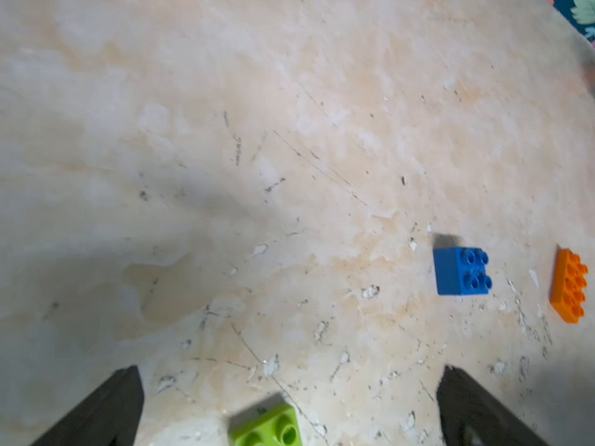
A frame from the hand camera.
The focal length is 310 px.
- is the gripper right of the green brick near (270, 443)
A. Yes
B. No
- A
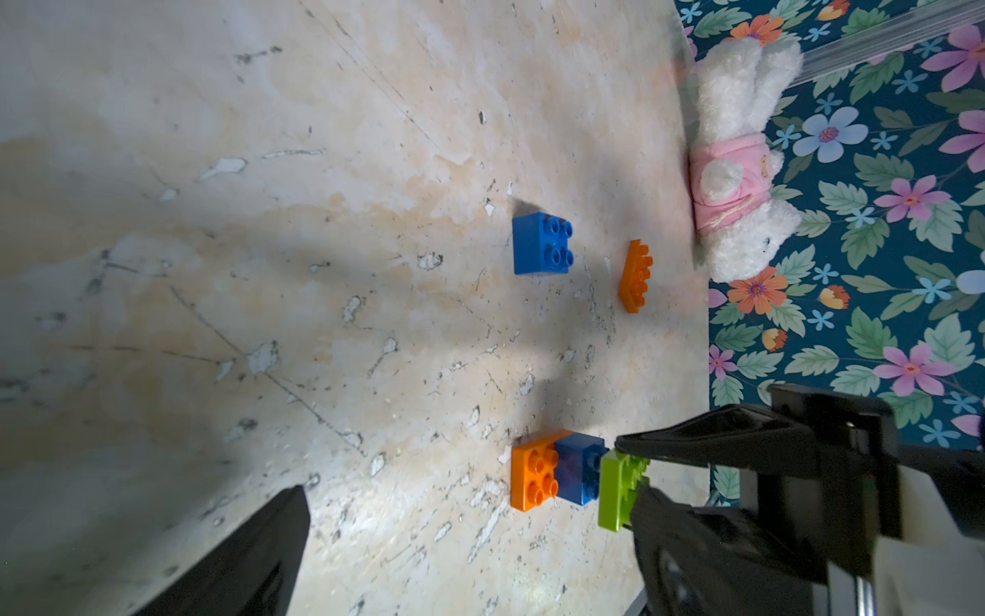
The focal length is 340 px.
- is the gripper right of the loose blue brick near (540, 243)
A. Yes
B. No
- B
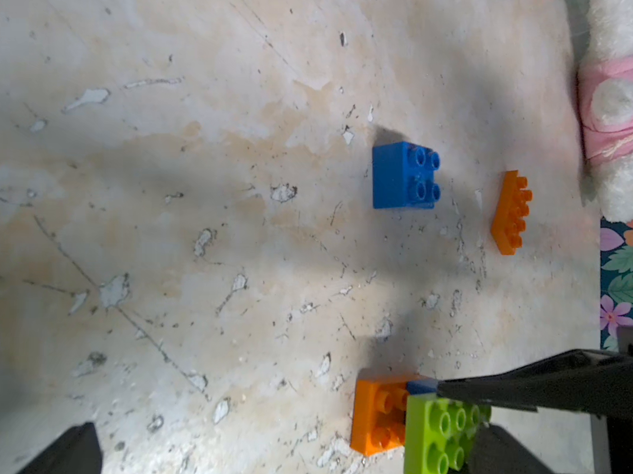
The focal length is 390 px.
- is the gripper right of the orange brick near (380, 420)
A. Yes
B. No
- B
